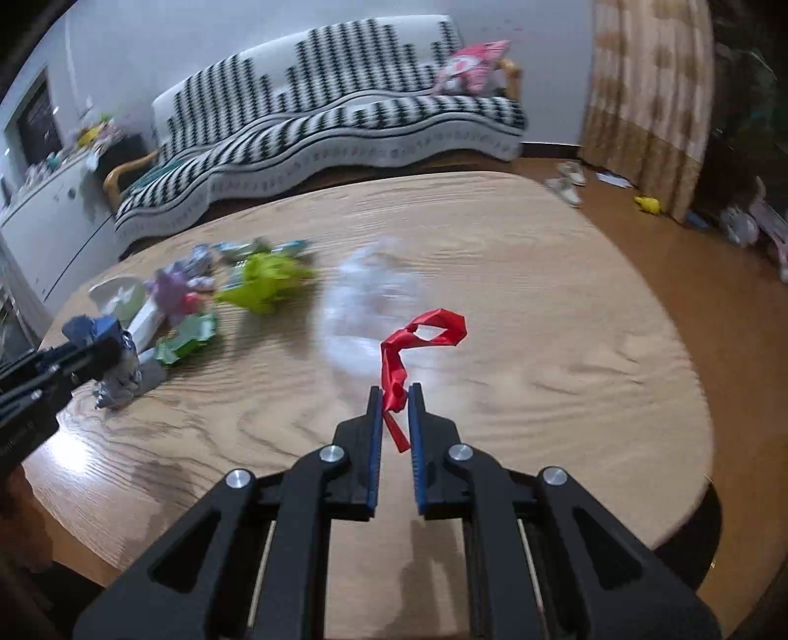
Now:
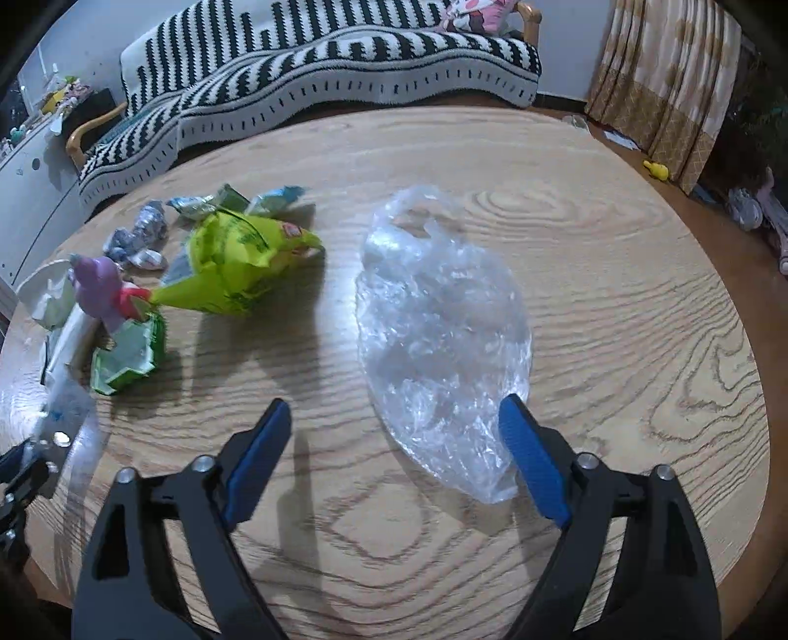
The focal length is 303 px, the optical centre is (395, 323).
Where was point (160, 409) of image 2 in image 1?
[207, 370]
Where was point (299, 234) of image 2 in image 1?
[304, 269]
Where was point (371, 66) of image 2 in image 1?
[372, 133]
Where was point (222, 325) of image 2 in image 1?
[254, 322]
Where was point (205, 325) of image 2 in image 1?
[242, 322]
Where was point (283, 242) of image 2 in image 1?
[296, 271]
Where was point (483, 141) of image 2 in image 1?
[440, 201]
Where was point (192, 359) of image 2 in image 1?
[232, 341]
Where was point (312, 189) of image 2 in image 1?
[317, 242]
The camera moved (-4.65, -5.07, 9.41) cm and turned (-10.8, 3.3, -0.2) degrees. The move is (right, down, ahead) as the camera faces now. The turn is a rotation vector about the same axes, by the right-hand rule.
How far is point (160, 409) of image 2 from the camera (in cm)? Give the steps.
Same point in image 1: (207, 370)
Lens distortion: too large to triangulate
Estimated depth: about 13.2 cm
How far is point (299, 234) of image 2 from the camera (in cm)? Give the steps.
Same point in image 1: (304, 269)
Lens distortion: small
Corrected for the turn = (304, 269) rotated by (10.8, -3.3, 0.2) degrees = (279, 205)
Disparity in y = 205 - 234 = -29 px
Pixels from centre = 205 - 323 = -118 px
Depth = (focal length * move down - pixels from centre * move ahead) / disparity = (303 * (-5.07) - (-118) * 9.41) / (-29) = (-1536.21 - (-1110.38)) / (-29) = -425.83 / (-29) = 14.7 cm
